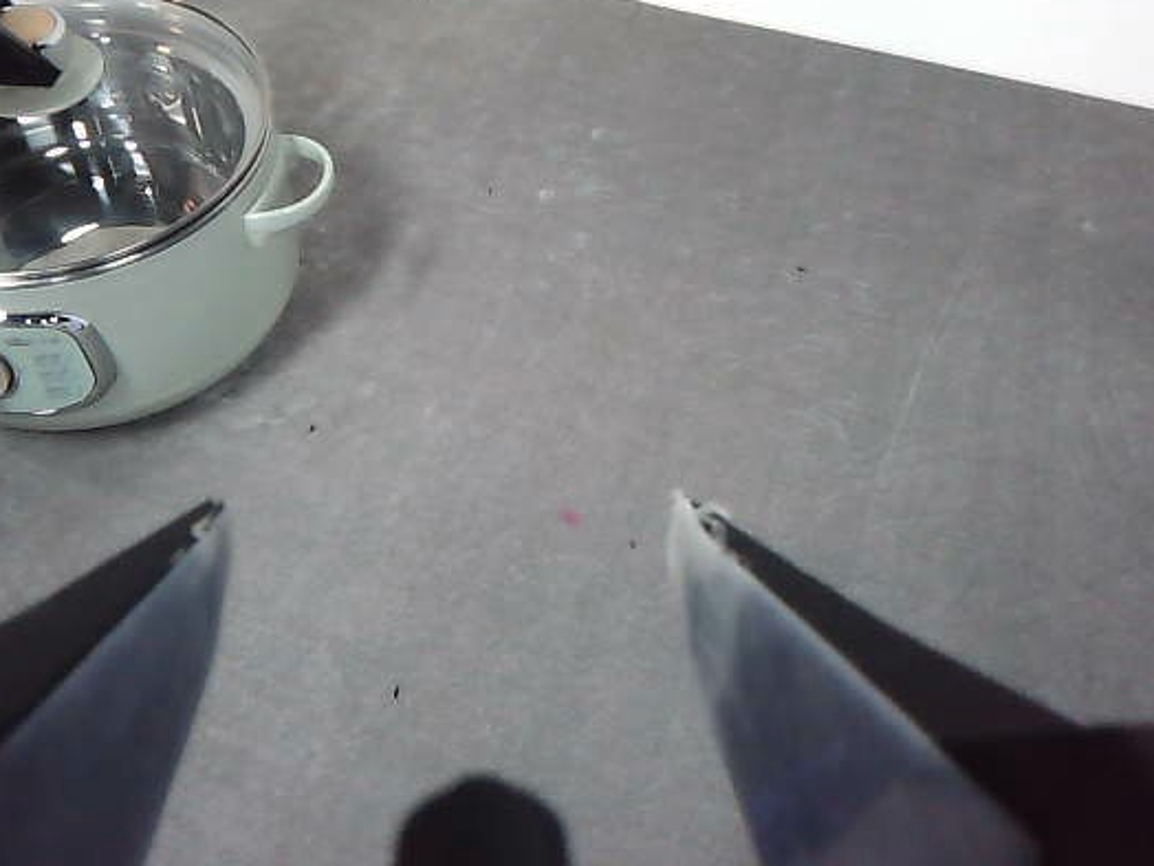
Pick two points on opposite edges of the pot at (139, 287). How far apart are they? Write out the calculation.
Actual size: about 17.7 cm
Edges: (31, 89), (173, 404)
Size in the image = sqrt((173 - 31)^2 + (404 - 89)^2) = 346 px
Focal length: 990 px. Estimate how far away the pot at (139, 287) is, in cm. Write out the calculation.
Depth = focal length * actual size / size in the image = 990 * 17.7 / 346 = 50.6 cm
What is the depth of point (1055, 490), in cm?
55.8
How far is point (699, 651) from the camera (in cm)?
12.1
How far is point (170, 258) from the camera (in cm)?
48.5
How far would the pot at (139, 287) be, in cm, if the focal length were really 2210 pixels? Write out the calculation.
Depth = focal length * actual size / size in the image = 2210 * 17.7 / 346 = 113.1 cm
